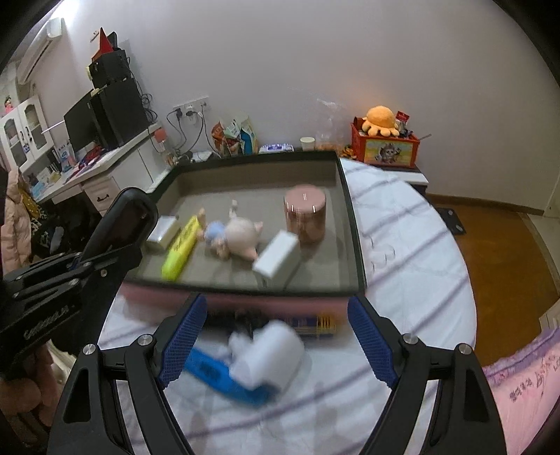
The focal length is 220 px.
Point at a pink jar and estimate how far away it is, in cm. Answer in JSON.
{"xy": [306, 217], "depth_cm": 21.7}
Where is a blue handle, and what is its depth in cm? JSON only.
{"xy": [217, 371], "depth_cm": 15.4}
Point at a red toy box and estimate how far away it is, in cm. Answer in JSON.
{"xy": [385, 147], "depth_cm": 86.8}
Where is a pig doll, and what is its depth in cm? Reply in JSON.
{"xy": [238, 235], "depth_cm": 22.8}
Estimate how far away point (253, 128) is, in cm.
111.2
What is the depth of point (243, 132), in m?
0.998
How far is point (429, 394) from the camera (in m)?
0.114
